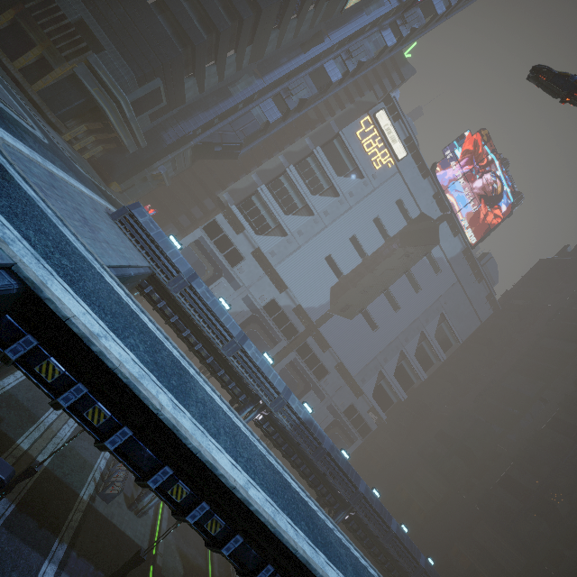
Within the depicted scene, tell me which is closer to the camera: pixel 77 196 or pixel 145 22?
pixel 77 196

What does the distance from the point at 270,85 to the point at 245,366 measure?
124 feet

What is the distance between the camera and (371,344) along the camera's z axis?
55.2m

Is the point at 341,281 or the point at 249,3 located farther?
the point at 341,281

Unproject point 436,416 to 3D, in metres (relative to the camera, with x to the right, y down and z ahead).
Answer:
(31.00, 26.86, 60.31)

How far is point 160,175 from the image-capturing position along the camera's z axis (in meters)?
38.7

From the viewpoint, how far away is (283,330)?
164 ft

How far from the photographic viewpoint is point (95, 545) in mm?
16750

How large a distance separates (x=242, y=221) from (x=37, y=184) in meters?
37.6

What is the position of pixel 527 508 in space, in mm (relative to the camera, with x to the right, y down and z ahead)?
(31217, 28630, 37625)

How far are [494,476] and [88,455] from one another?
56260mm

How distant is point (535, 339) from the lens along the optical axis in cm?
6147

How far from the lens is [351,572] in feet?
32.8

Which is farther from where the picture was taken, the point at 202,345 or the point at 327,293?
the point at 327,293

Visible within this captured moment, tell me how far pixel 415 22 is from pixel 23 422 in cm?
7036

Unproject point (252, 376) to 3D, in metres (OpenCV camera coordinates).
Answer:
(-2.73, 6.73, 22.08)

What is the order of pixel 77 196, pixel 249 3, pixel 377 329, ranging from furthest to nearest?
1. pixel 377 329
2. pixel 249 3
3. pixel 77 196

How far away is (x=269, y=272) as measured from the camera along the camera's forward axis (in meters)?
51.2

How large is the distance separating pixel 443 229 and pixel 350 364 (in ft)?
108

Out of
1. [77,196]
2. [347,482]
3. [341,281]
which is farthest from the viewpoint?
[341,281]

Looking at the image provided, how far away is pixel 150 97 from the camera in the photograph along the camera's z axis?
29.1 meters

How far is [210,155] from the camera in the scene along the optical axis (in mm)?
43656

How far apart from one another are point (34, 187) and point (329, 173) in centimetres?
4696
